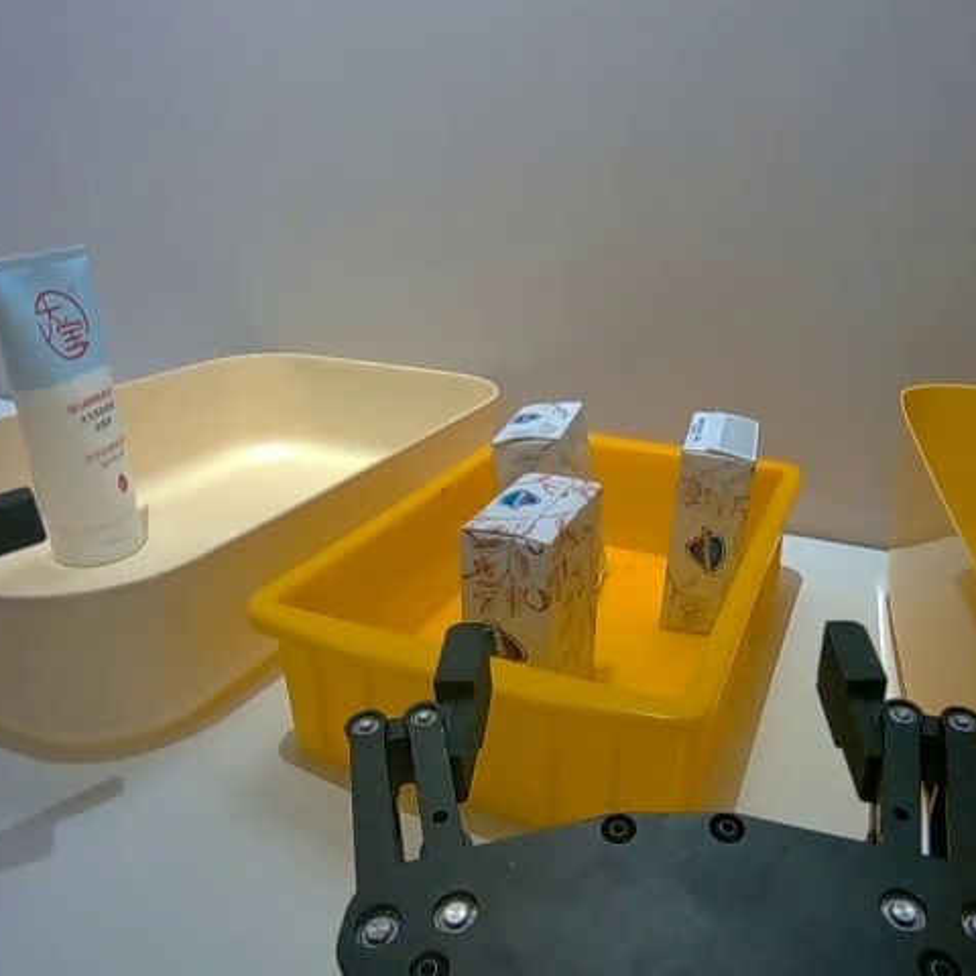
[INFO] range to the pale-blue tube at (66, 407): 427 mm
